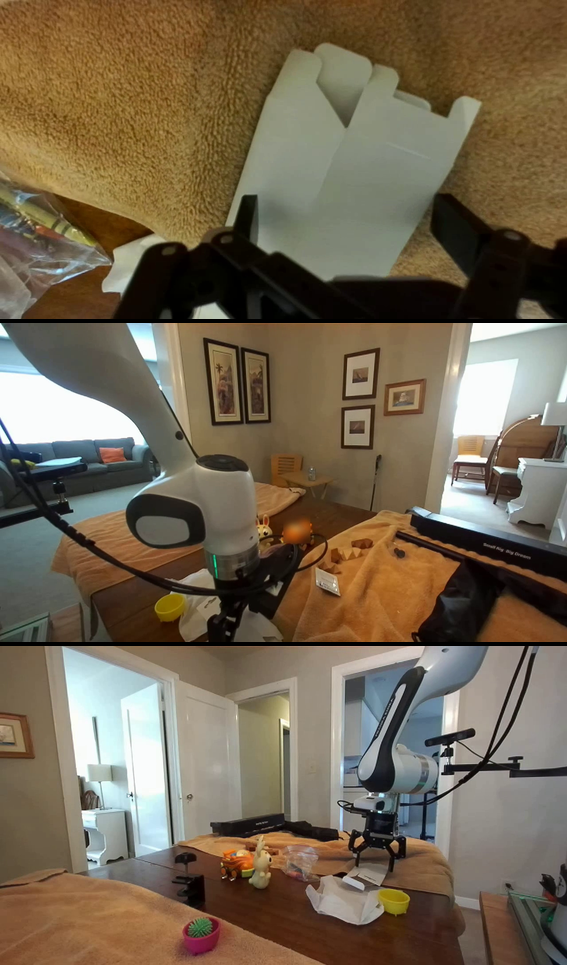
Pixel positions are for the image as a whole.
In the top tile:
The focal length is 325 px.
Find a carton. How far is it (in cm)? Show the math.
Pixel: (355, 178)
Opposite edges: (258, 122), (430, 203)
Size in the image = √((430 - 258)² + (203 - 122)²) = 190 px
Physical size ≈ 8.9 cm
Distance from the camera = focal length · physical size / size in the image = 325 · 8.9 / 190 = 15.2 cm
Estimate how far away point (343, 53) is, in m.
0.140
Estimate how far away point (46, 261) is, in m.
0.218
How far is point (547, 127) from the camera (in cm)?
14.8
